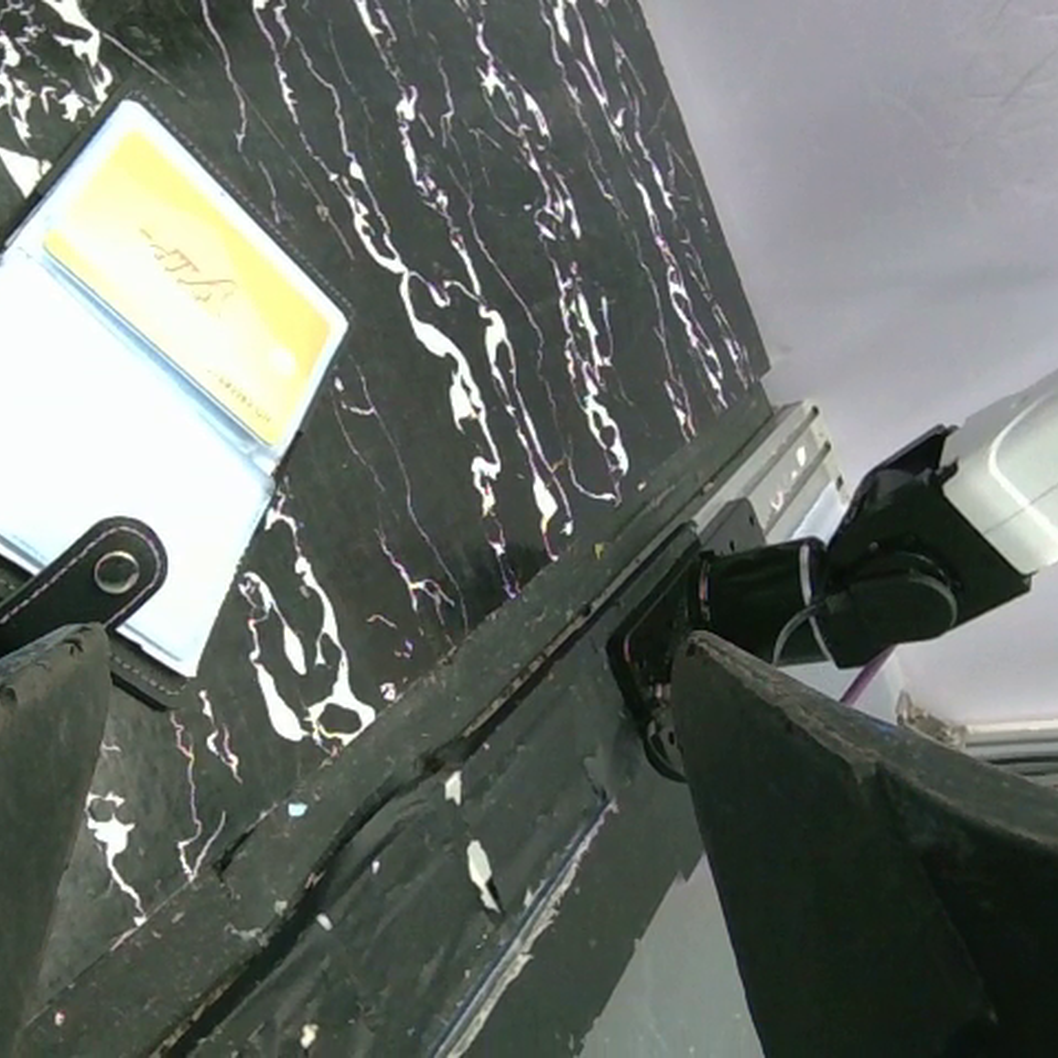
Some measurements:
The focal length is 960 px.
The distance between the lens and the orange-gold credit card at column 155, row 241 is 27.1 cm.
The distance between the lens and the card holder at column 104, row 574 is 20.9 cm.
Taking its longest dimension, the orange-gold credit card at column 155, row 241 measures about 8.9 cm.
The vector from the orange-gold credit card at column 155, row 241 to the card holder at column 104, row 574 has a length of 11.2 cm.
